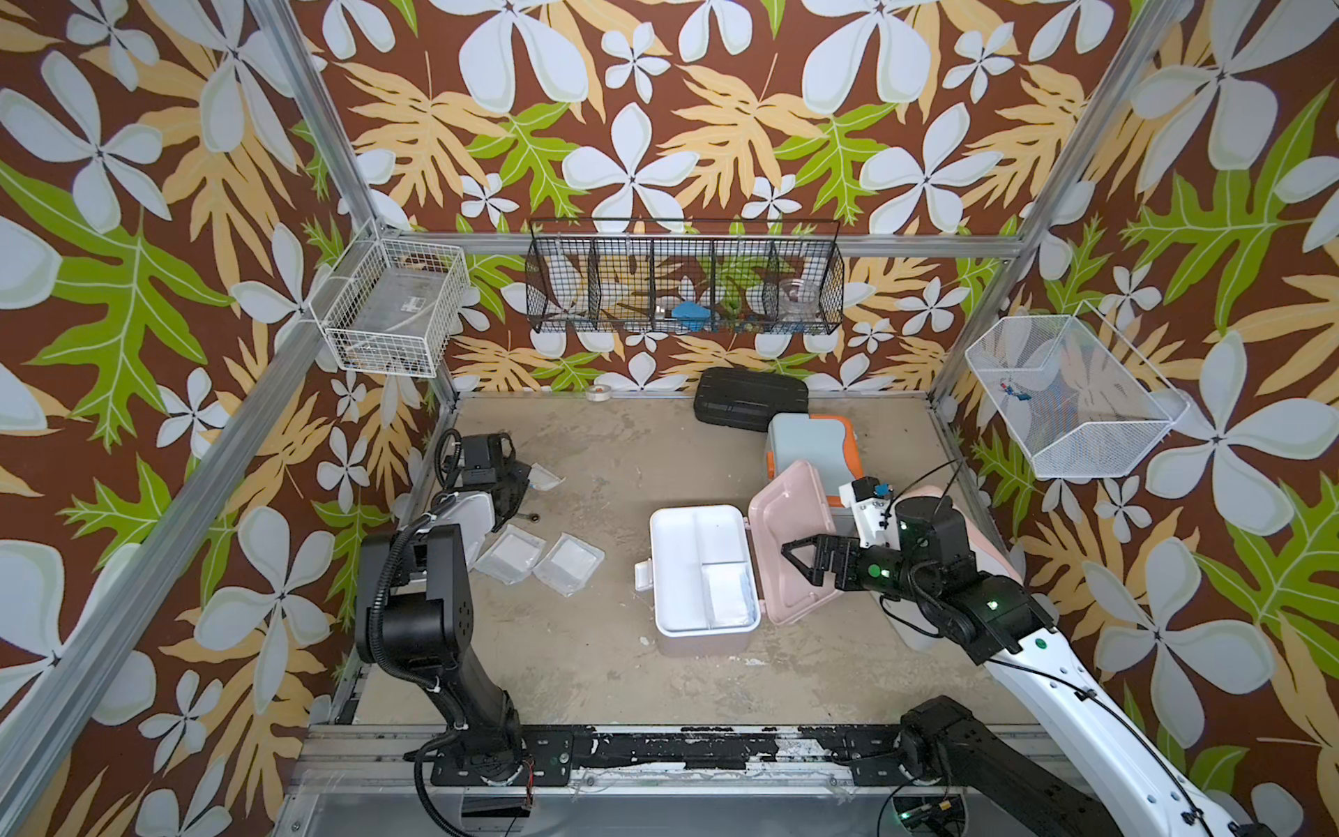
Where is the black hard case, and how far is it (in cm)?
(731, 397), 114.3 cm
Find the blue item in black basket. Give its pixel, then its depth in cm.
(692, 315), 96.2 cm
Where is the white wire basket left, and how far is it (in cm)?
(386, 314), 85.6 cm
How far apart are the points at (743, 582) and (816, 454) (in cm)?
27.2
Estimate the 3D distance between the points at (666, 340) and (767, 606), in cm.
63.3
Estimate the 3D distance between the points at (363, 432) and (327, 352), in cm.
19.3
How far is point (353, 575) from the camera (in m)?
0.899
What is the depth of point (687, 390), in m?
1.280
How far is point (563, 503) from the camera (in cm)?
104.4
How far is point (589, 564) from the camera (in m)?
0.953
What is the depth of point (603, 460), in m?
1.122
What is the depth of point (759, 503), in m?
0.873
